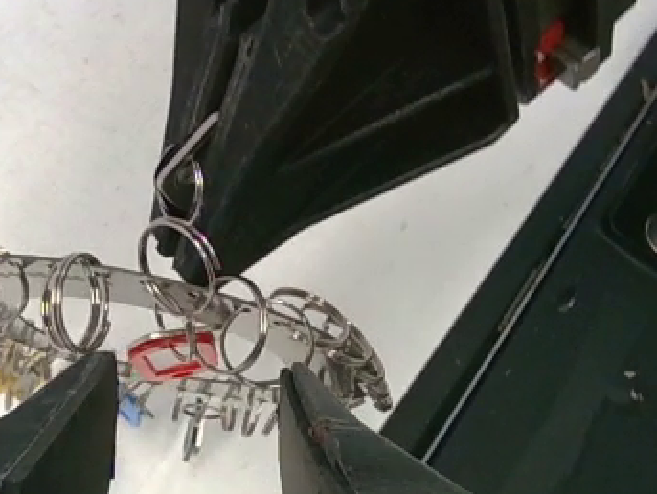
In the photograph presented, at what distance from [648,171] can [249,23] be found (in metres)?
0.43

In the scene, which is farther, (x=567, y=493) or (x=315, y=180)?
(x=567, y=493)

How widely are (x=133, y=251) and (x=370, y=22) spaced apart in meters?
0.31

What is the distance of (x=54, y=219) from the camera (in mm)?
405

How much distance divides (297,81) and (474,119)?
1.87 inches

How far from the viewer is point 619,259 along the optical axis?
19.39 inches

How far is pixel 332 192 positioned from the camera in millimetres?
168

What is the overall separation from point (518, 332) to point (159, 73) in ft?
0.86

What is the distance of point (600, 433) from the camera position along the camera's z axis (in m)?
0.45

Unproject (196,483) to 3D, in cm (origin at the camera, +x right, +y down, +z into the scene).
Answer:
(-6.9, 12.3, 38.1)

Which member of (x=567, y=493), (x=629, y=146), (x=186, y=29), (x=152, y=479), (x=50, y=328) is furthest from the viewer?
(x=629, y=146)

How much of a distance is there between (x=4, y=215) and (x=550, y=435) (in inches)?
13.02

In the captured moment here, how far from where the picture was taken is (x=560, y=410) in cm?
44.8

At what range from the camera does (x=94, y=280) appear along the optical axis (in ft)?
0.59

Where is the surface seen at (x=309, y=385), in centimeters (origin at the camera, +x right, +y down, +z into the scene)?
(-0.3, 2.3, 12.5)

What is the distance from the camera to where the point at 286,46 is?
126 mm

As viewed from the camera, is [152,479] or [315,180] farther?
[152,479]

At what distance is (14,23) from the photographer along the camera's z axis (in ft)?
1.44

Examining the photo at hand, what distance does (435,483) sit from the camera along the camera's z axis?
8.9 centimetres

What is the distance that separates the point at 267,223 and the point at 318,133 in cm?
2.5

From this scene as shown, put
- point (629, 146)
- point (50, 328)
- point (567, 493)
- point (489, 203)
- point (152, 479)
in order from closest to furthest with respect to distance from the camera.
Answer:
1. point (50, 328)
2. point (152, 479)
3. point (567, 493)
4. point (489, 203)
5. point (629, 146)

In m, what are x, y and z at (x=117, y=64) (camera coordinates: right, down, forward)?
(-0.128, -0.111, 0.449)

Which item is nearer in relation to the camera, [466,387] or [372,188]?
[372,188]
